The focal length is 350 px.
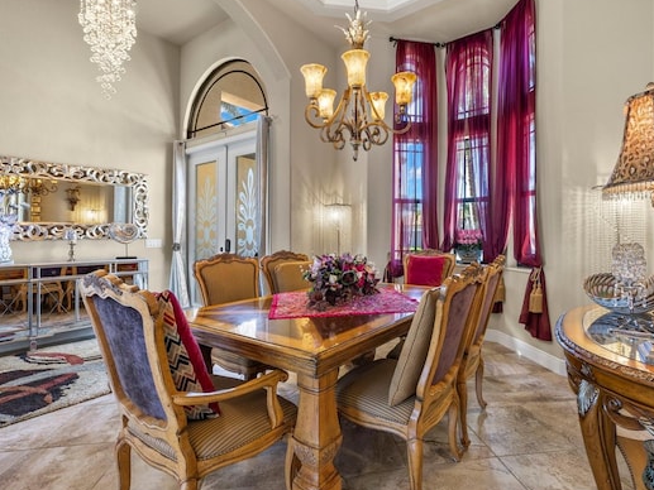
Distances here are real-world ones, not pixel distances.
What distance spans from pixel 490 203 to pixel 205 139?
397cm

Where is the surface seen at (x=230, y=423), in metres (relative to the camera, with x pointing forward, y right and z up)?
(1.36, -0.37, -0.69)

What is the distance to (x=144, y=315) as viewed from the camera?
110 cm

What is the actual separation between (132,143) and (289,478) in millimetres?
4894

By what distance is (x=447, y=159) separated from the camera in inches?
165

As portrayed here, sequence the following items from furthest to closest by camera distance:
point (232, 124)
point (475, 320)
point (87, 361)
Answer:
point (232, 124) > point (87, 361) > point (475, 320)

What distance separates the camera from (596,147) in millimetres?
2648

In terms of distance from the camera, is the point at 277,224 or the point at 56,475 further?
the point at 277,224

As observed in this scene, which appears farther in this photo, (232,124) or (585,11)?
(232,124)

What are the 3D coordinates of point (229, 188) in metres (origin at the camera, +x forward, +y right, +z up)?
(5.01, -1.35, 0.79)

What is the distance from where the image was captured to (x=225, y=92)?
17.2 ft

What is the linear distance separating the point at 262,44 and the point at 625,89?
3547 mm

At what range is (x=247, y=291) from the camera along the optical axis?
2880 millimetres

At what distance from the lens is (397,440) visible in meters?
2.01

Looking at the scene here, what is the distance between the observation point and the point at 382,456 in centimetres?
187

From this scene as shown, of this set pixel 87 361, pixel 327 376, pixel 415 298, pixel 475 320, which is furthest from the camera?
pixel 87 361

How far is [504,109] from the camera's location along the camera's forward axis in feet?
11.9

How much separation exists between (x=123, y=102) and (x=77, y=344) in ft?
10.1

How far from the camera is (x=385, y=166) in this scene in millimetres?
4348

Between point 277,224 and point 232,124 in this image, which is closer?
point 277,224

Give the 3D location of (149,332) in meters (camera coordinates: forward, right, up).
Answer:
(1.12, -0.55, -0.28)

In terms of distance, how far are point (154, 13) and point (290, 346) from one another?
5.21m

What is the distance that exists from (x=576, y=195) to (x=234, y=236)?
403 centimetres
